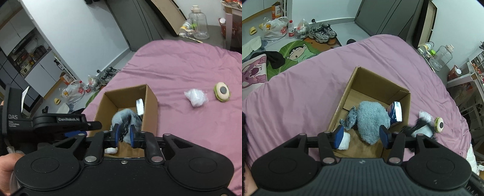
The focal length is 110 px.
What's the depth to the pink bed cover near (189, 60)? Use mm. No need to be exact. Answer: 413 millimeters
Using depth, how far is the pink bed cover near (189, 60) from the white crumpled bag near (196, 98)? Use mm. No need to be exact. Answer: 238 millimeters
Distance to the surface at (177, 100) exceeds distance to the white crumpled bag near (196, 98) by how much? Use mm. No need to be exact. Answer: 66 millimeters
